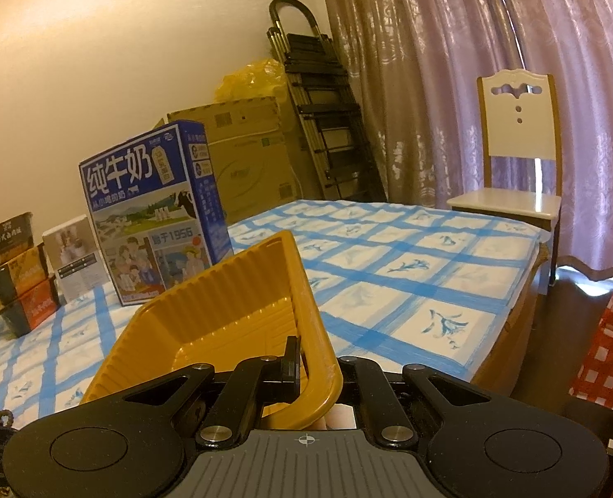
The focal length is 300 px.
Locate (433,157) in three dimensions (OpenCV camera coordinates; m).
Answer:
(0.660, -0.487, 1.470)

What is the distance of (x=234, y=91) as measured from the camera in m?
1.218

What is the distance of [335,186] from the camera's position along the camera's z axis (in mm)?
1653

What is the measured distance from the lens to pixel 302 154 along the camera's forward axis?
60.26 inches

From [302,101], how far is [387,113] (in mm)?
477

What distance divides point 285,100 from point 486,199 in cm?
95.6

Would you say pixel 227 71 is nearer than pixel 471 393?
No

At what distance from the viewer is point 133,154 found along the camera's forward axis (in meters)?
0.414

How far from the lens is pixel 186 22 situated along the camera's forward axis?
1.184 meters

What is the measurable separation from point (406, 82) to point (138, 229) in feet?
5.070

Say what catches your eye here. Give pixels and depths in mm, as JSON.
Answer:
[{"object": "tray", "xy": [224, 299], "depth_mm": 294}, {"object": "chair", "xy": [517, 151], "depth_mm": 1043}]

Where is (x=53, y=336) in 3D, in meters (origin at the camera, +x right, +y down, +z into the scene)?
(-0.485, 0.156, 0.423)

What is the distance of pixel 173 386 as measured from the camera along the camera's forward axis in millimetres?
74

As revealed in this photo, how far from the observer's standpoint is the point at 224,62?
4.444ft

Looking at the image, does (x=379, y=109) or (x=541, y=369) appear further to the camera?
(x=379, y=109)

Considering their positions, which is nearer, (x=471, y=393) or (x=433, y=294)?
(x=471, y=393)

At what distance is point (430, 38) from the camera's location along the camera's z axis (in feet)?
3.945

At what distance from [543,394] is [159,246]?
1.029 metres
